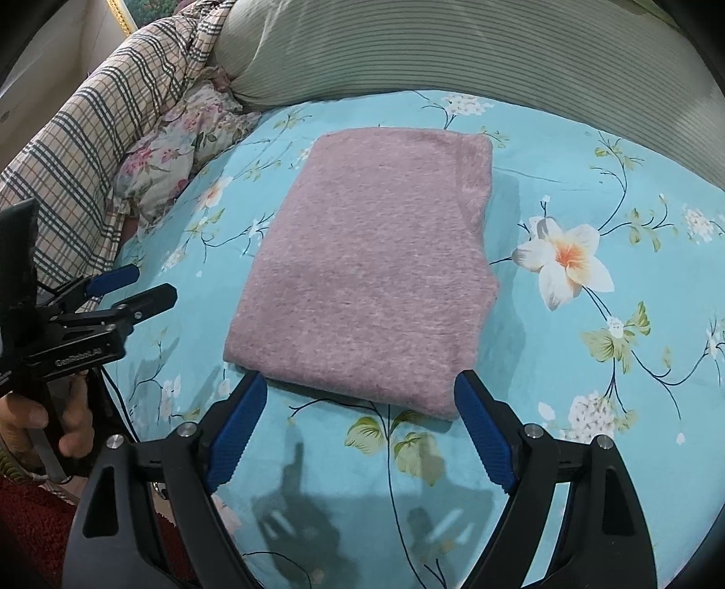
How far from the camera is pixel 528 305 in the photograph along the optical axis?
209 millimetres

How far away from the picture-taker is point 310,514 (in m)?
0.17

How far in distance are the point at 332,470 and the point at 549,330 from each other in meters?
0.20

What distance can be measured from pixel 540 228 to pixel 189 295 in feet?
1.41

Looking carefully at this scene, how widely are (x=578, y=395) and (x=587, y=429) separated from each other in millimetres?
28

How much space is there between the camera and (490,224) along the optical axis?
25.8cm

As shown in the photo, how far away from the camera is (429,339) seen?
7.31 inches

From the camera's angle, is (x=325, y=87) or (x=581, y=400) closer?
(x=581, y=400)

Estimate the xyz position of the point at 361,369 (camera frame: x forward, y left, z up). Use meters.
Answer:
(0.190, 0.003, -0.048)

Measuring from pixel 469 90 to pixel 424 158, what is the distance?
0.21 metres

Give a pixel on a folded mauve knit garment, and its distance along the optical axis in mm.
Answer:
(371,272), 222 mm

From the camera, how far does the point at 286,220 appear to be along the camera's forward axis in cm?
27.9

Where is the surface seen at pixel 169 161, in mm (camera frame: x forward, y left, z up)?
(469, 454, 321)

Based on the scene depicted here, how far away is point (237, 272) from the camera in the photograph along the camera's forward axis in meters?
0.31

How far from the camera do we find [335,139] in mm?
337

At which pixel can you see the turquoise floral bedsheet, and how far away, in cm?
[589, 190], 22.8 cm

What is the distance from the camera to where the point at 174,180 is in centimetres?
49.6

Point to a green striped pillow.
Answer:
(498, 50)

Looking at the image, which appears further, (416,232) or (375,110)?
(375,110)

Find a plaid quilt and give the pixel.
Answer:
[104,122]

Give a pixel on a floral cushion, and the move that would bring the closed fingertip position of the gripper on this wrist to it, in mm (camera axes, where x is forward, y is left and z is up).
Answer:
(181, 136), offset (337, 434, 421)

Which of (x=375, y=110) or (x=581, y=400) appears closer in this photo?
(x=581, y=400)
